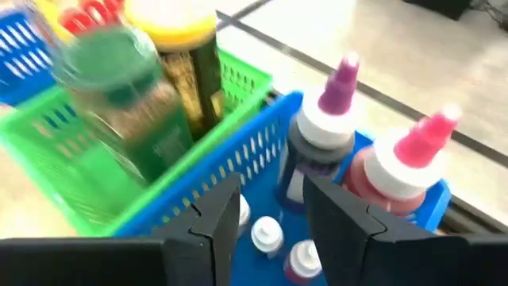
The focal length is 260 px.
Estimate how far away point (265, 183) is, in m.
0.199
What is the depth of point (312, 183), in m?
0.093
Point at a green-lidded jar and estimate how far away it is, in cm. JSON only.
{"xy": [106, 67], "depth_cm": 11.0}
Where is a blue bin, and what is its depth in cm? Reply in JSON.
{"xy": [248, 155], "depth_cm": 17.7}
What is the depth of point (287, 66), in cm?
156.6
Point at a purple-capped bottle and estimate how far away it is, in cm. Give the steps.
Position in the image: (320, 144)
Opposite edges: (292, 123), (353, 140)
Apparent size = sqrt((353 - 292)**2 + (140 - 123)**2) = 63 px
Actual size ~ 3.2 cm
Distance from the camera = focal length * actual size / apparent size = 260 * 3.2 / 63 = 13.2 cm
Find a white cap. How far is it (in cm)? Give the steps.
Position in the image: (267, 235)
Opposite edges: (255, 222), (279, 247)
Apparent size = sqrt((279 - 255)**2 + (247 - 222)**2) = 35 px
Actual size ~ 2.0 cm
Distance from the camera = focal length * actual size / apparent size = 260 * 2.0 / 35 = 14.9 cm
